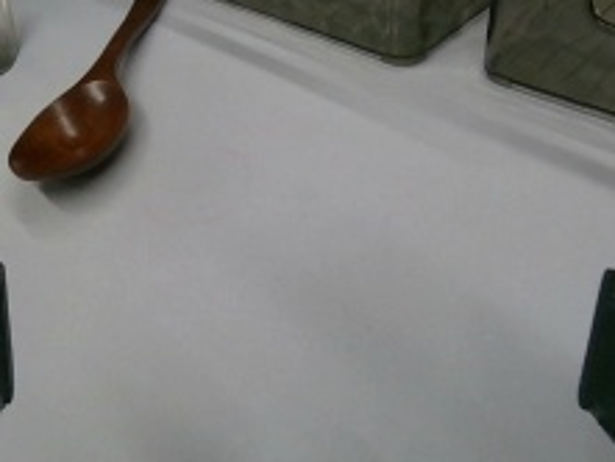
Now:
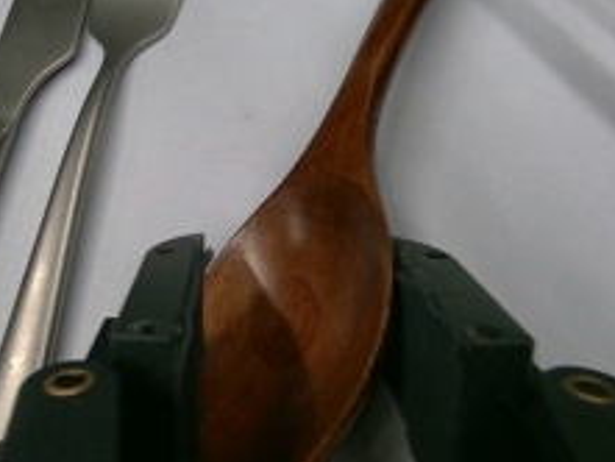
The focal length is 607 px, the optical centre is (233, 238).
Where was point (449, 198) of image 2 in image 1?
[143, 87]
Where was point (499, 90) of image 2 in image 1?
[166, 49]
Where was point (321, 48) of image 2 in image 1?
[86, 55]
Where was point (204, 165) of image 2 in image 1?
[31, 105]
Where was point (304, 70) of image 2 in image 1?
[78, 64]
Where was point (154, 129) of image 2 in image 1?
[5, 100]
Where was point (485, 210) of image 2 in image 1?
[159, 87]
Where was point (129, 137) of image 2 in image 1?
out of view
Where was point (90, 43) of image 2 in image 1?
out of view
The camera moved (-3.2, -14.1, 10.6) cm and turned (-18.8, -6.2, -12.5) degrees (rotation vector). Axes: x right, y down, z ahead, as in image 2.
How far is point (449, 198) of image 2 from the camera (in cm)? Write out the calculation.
Match in image 1: (143, 87)
Lens distortion: small
Without the rotation = (143, 87) rotated by (18.8, 6.2, 12.5) degrees = (264, -161)
Parallax in y = -161 - 198 = -359 px
Pixels from centre = -161 - 238 = -399 px
Depth = (focal length · move down - pixels from centre · move ahead) / parallax = (607 · (-14.1) - (-399) · 10.6) / (-359) = (-8558.7 - (-4229.4)) / (-359) = -4329.3 / (-359) = 12.1 cm
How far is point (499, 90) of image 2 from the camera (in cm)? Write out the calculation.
Match in image 1: (166, 49)
Lens distortion: small
Without the rotation = (166, 49) rotated by (18.8, 6.2, 12.5) degrees = (300, -207)
Parallax in y = -207 - 90 = -297 px
Pixels from centre = -207 - 238 = -445 px
Depth = (focal length · move down - pixels from centre · move ahead) / parallax = (607 · (-14.1) - (-445) · 10.6) / (-297) = (-8558.7 - (-4717)) / (-297) = -3841.7 / (-297) = 12.9 cm
